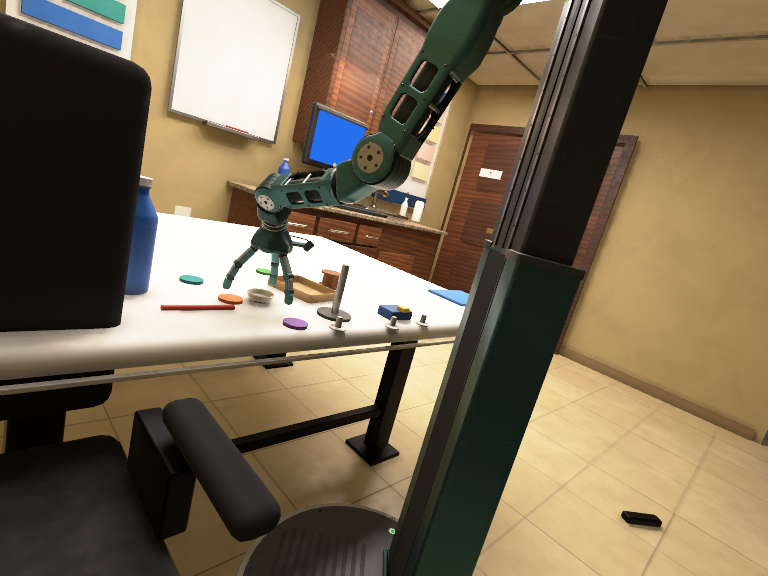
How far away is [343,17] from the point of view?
126.59 inches

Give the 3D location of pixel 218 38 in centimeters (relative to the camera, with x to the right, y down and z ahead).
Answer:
(-119.8, -180.6, 300.5)

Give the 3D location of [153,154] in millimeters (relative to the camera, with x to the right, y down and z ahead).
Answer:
(-1667, -965, 3002)

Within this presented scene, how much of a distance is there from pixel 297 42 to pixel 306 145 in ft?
3.04

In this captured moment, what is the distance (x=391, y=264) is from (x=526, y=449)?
7.818 ft

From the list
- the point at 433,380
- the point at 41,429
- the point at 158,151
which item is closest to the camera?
the point at 41,429

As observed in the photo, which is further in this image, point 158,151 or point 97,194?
point 158,151

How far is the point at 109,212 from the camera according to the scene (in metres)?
0.64

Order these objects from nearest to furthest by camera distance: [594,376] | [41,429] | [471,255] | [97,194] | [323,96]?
[97,194]
[41,429]
[323,96]
[594,376]
[471,255]

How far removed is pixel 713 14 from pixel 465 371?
10.710 ft

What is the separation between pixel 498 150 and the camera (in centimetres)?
482.3

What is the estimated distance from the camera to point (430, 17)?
12.074ft

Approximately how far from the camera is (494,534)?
60.93 inches

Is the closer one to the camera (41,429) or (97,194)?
(97,194)

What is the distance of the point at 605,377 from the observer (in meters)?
3.95

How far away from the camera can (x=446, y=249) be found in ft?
17.46

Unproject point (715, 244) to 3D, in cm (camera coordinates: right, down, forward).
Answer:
(278.9, -36.6, 349.2)

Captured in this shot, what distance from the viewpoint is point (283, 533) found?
39.72 inches

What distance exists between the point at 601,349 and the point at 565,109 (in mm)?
4030

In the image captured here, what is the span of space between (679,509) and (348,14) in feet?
12.58

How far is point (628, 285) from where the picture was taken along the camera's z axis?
12.901ft

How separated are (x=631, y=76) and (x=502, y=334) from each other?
16.46 inches

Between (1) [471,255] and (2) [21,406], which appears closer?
(2) [21,406]
